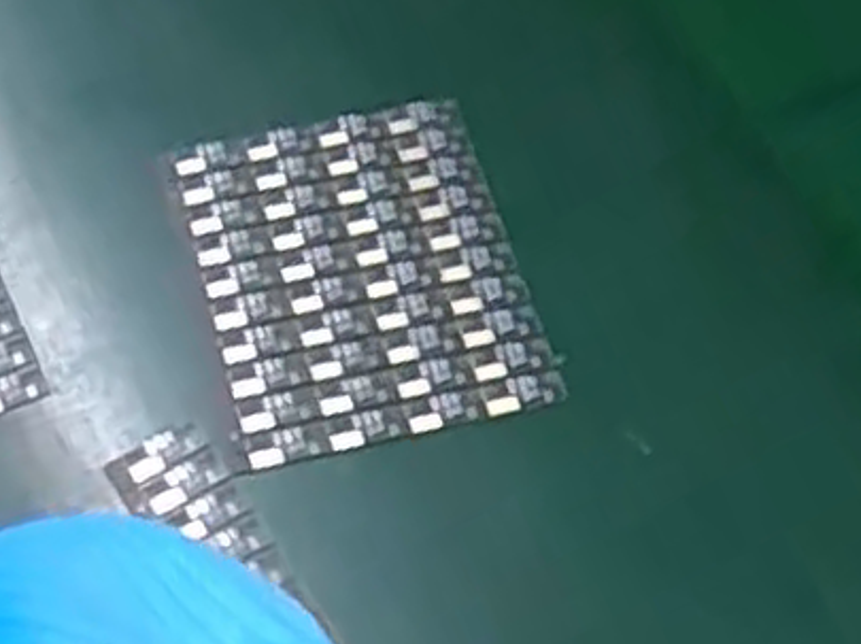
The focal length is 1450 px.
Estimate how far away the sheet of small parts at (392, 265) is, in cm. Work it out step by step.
Opposite edges: (326, 119), (405, 439)
Actual span: about 8.5 cm
Span in the image = sqrt((405 - 326)^2 + (439 - 119)^2) = 330 px
Depth = focal length * actual span / span in the image = 1450 * 8.5 / 330 = 37.3 cm
